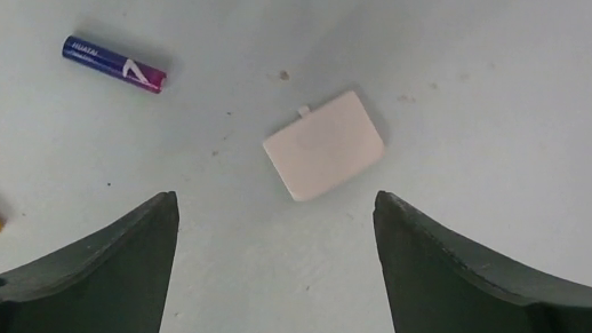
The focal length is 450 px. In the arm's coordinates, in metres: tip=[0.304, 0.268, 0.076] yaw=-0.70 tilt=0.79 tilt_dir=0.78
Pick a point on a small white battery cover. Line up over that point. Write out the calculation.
Small white battery cover: at (317, 152)
Where the gripper would land: (264, 172)
Error right in the picture ≈ 0.025 m
Error up in the picture ≈ 0.008 m
Picture right, in the arm's axes = (cos(yaw), sin(yaw)) = (cos(-0.70), sin(-0.70)) = (0.765, -0.644)
Picture up, in the arm's axes = (-sin(yaw), cos(yaw)) = (0.644, 0.765)
Move = error right × picture right + error up × picture up = 0.025 × (0.765, -0.644) + 0.008 × (0.644, 0.765) = (0.024, -0.010) m
New position = tip + move = (0.304, 0.268) + (0.024, -0.010) = (0.328, 0.258) m
Length of the move = √(0.024² + (-0.010)²) = 0.026 m
Lined up before moving (within 0.02 m)? 0.026 ≥ 0.02, so no
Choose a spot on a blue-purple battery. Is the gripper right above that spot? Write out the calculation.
Blue-purple battery: at (150, 78)
Where the gripper would land: (264, 172)
Error right in the picture ≈ -0.049 m
Error up in the picture ≈ 0.043 m
Picture right, in the arm's axes = (cos(yaw), sin(yaw)) = (cos(-0.70), sin(-0.70)) = (0.765, -0.644)
Picture up, in the arm's axes = (-sin(yaw), cos(yaw)) = (0.644, 0.765)
Move = error right × picture right + error up × picture up = -0.049 × (0.765, -0.644) + 0.043 × (0.644, 0.765) = (-0.010, 0.064) m
New position = tip + move = (0.304, 0.268) + (-0.010, 0.064) = (0.294, 0.332) m
Length of the move = √((-0.010)² + 0.064²) = 0.065 m
Lined up (within 0.02 m)? 0.065 ≥ 0.02, so no
